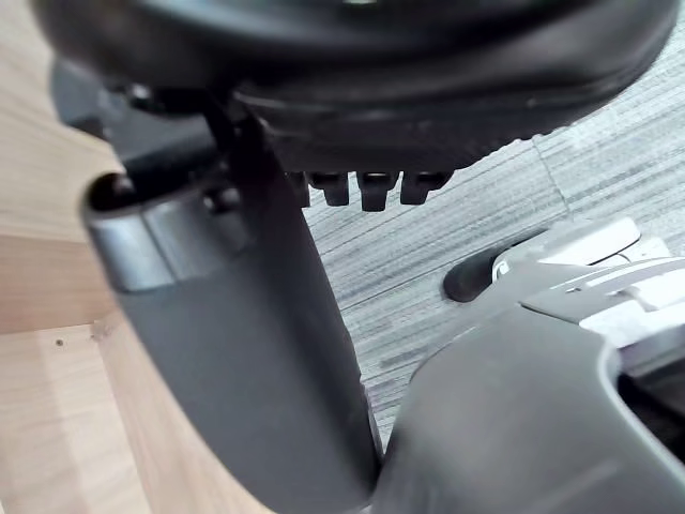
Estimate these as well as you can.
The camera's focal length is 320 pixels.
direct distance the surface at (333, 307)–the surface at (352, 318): 55.9 cm
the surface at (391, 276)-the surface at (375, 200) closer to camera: the surface at (375, 200)
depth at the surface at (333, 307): 6.4 cm
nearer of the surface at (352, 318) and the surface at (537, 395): the surface at (537, 395)
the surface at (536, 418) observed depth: 6.3 cm
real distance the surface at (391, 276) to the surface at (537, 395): 52.8 cm
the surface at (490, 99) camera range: 5.0 cm
